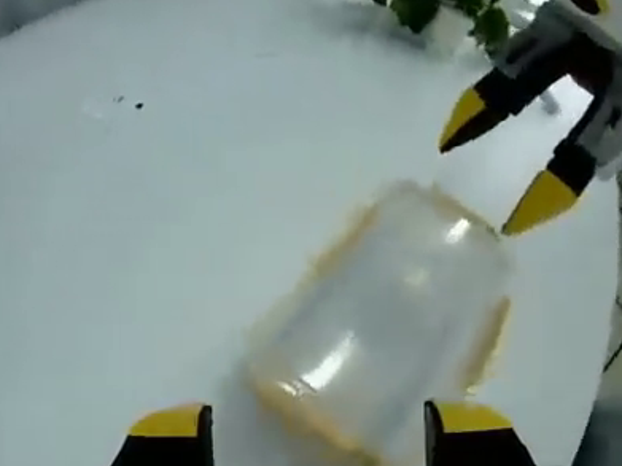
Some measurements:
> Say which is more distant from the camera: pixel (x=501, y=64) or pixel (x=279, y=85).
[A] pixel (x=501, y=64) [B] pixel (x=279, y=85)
[B] pixel (x=279, y=85)
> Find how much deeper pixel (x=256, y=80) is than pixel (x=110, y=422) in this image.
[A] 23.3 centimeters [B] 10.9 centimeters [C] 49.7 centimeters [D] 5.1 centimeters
[A] 23.3 centimeters
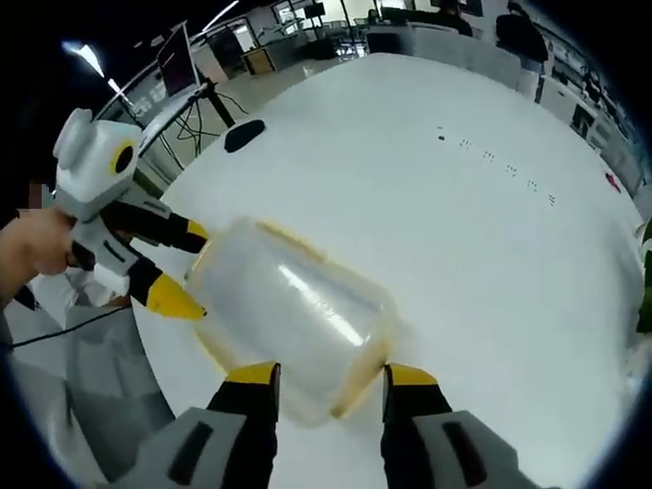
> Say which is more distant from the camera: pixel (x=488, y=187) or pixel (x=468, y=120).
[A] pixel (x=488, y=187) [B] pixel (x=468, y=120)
[B] pixel (x=468, y=120)
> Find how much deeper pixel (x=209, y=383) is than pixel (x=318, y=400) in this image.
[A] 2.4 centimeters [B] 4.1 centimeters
[B] 4.1 centimeters
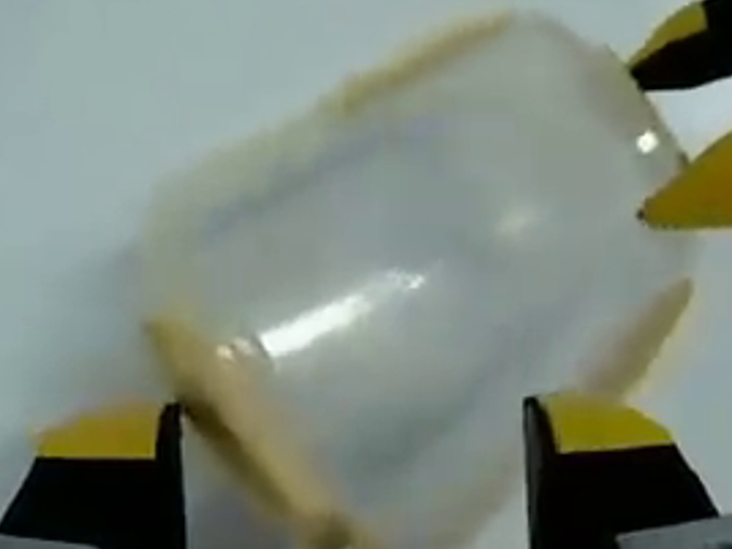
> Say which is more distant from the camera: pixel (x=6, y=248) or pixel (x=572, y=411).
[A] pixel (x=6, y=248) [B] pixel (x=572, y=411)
[A] pixel (x=6, y=248)
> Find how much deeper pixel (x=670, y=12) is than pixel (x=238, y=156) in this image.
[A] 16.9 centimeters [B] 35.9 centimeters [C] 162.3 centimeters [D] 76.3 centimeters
[A] 16.9 centimeters
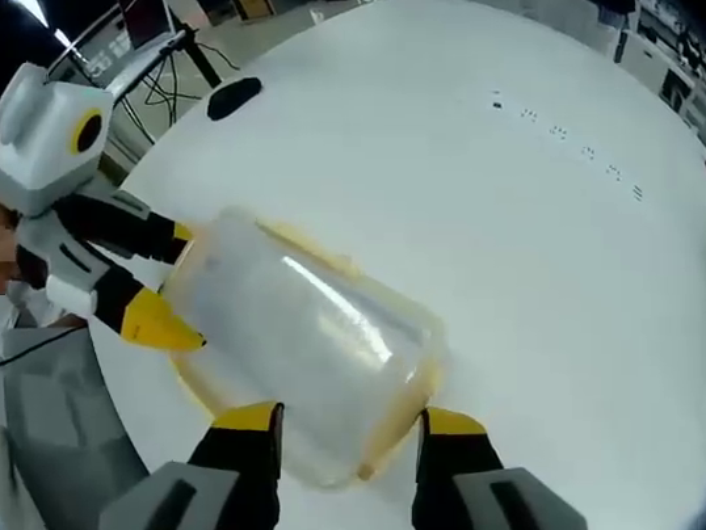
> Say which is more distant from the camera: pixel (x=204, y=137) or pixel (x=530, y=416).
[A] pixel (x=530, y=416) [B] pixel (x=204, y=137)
[B] pixel (x=204, y=137)
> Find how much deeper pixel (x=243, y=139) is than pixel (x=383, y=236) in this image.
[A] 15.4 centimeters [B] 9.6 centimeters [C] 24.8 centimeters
[B] 9.6 centimeters
